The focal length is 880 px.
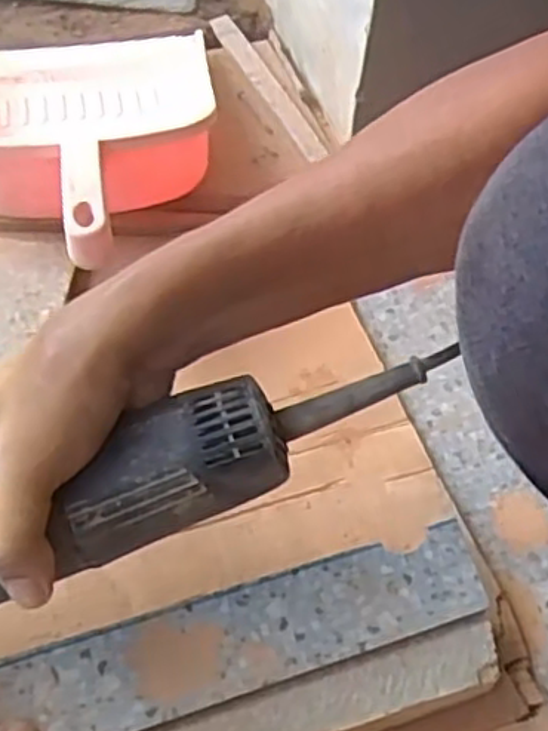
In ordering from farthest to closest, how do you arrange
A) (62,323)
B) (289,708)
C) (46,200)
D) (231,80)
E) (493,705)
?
(231,80) → (46,200) → (493,705) → (289,708) → (62,323)

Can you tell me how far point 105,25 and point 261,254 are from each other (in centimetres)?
46.8

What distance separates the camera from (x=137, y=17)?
76.8 cm

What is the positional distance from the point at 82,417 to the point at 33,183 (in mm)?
282

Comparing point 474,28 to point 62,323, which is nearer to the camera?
point 62,323

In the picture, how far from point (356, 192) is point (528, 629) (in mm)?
274

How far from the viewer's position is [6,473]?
366 mm

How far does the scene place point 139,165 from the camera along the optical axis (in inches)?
23.40

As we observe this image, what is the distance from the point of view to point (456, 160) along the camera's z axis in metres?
0.38

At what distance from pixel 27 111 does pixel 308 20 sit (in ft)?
0.79

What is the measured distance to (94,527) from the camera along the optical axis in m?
0.39

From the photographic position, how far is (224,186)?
67.7cm

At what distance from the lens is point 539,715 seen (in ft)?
1.55

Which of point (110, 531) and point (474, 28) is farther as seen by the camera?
point (474, 28)

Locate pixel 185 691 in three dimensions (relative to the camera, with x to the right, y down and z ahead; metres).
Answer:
(-0.041, 0.151, 0.425)

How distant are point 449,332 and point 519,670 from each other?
0.751 feet

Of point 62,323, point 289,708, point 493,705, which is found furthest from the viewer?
point 493,705

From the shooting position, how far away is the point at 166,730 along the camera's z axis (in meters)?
0.42

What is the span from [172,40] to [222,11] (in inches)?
2.77

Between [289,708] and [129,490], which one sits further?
[289,708]

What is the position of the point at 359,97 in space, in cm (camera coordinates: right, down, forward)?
(6.6, -20.8, 67.0)

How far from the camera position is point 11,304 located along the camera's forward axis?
1.945ft

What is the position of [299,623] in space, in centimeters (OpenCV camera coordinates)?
(1.3, 12.5, 44.2)
